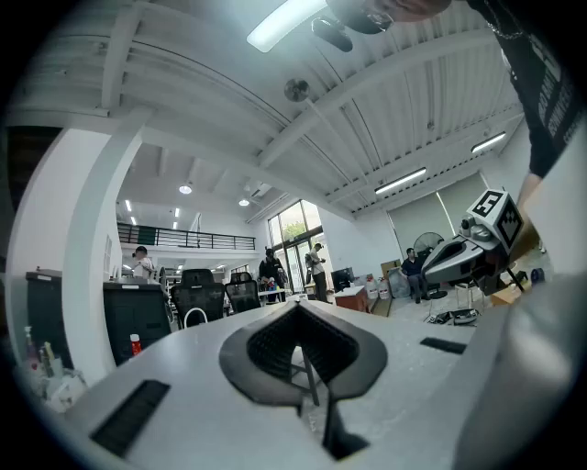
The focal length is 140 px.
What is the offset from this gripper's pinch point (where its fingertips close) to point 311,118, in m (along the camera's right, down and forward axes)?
(0.177, -1.263, 1.104)

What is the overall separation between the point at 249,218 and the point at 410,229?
8219 millimetres

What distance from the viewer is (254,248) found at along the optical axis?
831.5 centimetres

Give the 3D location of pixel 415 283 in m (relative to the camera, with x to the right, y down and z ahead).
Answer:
(2.771, 1.148, 2.468)

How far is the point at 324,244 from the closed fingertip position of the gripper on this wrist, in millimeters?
5788

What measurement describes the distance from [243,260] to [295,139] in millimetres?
7444

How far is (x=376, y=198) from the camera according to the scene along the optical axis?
3904 millimetres

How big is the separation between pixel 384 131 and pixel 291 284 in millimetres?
6650

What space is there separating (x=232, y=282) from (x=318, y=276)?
239.0 centimetres

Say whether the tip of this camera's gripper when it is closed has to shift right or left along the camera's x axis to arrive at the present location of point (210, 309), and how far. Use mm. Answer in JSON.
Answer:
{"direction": "left", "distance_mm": 829}

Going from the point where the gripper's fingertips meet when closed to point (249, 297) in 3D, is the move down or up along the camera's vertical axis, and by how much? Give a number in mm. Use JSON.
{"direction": "down", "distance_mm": 944}

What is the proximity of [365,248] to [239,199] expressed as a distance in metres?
6.752

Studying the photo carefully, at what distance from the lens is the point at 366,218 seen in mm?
4487

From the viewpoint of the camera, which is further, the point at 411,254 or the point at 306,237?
the point at 306,237

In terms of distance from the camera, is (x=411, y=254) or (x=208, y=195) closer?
(x=411, y=254)

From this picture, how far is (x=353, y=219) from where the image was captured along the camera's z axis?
4.670 m

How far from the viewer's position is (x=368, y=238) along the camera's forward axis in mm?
4398

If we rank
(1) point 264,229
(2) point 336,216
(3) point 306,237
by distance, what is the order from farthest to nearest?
(1) point 264,229 → (3) point 306,237 → (2) point 336,216

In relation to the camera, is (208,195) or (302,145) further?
(208,195)

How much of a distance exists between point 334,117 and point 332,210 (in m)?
2.381

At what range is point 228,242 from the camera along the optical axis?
7219 mm

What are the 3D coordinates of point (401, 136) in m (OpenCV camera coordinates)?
(1.761, -1.590, 1.649)

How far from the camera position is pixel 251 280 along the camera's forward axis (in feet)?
7.011

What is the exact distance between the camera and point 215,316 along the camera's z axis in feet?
3.822

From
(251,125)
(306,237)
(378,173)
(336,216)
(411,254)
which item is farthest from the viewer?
(306,237)

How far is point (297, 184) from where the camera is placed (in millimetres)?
2363

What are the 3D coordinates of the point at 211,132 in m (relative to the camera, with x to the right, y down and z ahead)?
(-0.954, -1.165, 1.254)
